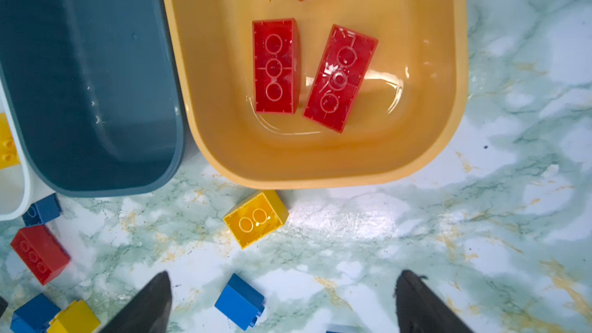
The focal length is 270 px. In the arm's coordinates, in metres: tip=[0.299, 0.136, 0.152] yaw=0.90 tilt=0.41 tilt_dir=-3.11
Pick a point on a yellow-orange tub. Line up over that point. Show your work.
Yellow-orange tub: pixel (330, 177)
Spot straight below the gripper: (323, 168)
Error right in the image ≈ 0.012 m
Error up in the image ≈ 0.014 m (measured parallel to the ground, though from here the point appears below the landing spot)
Image right, in the arm's axes = (cos(yaw), sin(yaw)) = (cos(0.90), sin(0.90)) = (0.622, 0.783)
Image up, in the arm's axes = (-sin(yaw), cos(yaw)) = (-0.783, 0.622)
Move = error right × image right + error up × image up = 0.012 × (0.622, 0.783) + 0.014 × (-0.783, 0.622) = (-0.003, 0.018) m
New position = tip + move = (0.299, 0.136) + (-0.003, 0.018) = (0.296, 0.154) m
Length of the move = √((-0.003)² + 0.018²) = 0.018 m
Already lined up (within 0.02 m)? 0.018 < 0.02, so yes
